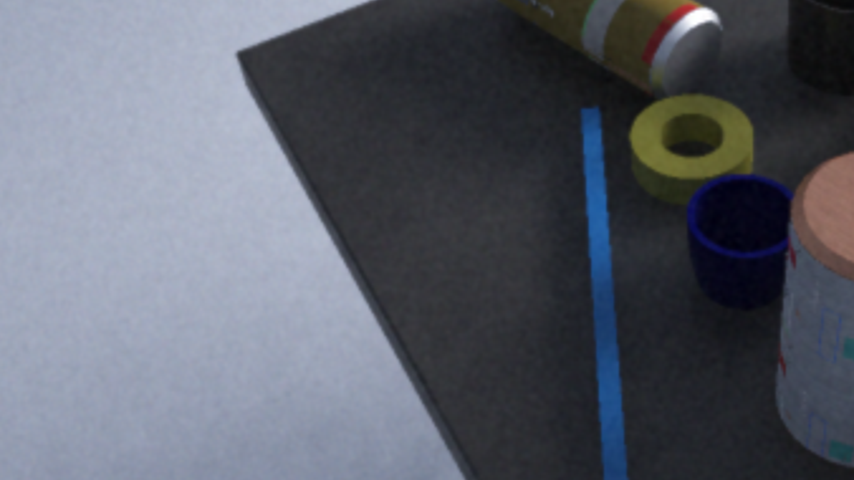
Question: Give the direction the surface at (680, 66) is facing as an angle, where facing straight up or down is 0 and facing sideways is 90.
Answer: 90 degrees

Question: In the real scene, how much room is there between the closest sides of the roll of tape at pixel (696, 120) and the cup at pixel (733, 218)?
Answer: 0.9 inches

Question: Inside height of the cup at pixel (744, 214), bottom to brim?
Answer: 1.5 inches

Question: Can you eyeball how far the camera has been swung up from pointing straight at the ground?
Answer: 43 degrees

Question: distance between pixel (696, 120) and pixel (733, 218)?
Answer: 2.8 inches

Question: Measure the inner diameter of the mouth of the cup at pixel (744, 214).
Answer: 1.7 inches

